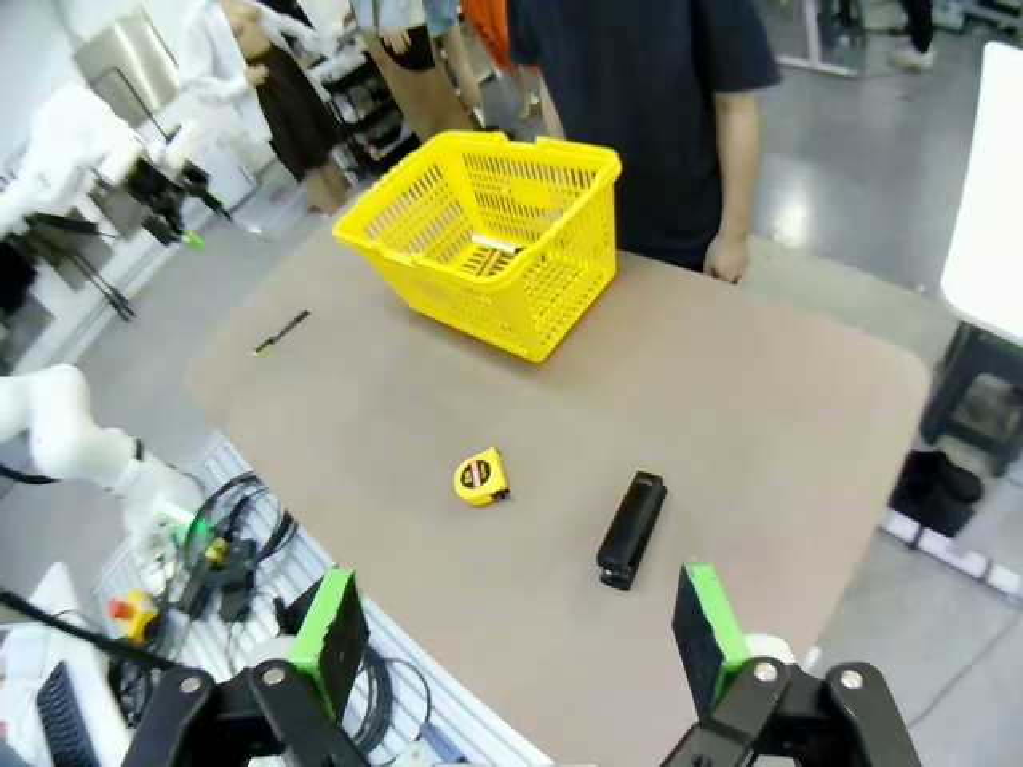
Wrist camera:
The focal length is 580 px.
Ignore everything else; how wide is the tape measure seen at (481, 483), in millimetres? 57 mm, roughly.
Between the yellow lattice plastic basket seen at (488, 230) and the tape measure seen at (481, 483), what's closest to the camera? The tape measure is the nearer one.
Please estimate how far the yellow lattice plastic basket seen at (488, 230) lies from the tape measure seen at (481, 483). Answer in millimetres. My estimate is 475 mm.
